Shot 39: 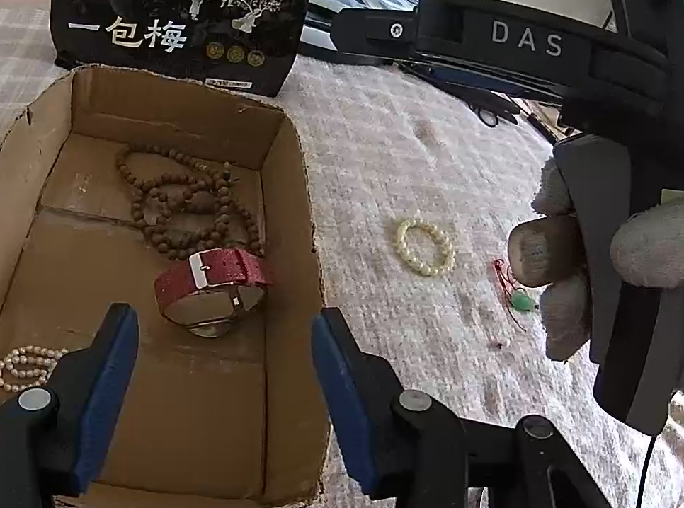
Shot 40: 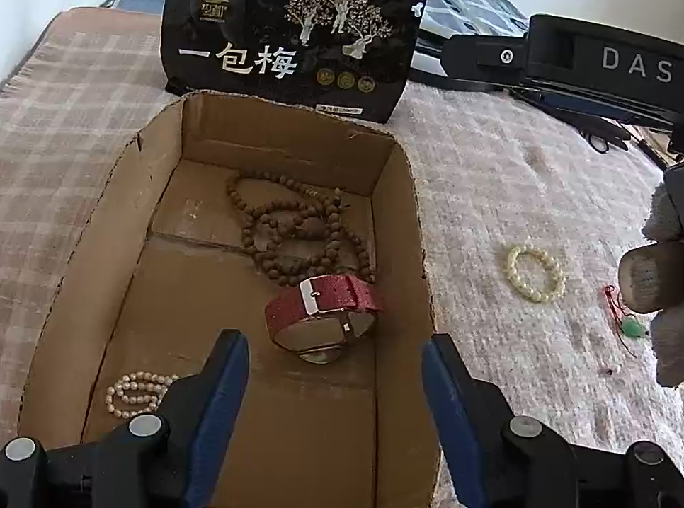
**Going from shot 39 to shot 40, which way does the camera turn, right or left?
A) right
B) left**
B

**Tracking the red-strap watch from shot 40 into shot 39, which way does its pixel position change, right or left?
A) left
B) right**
A

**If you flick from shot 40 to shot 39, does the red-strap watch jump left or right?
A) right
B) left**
B

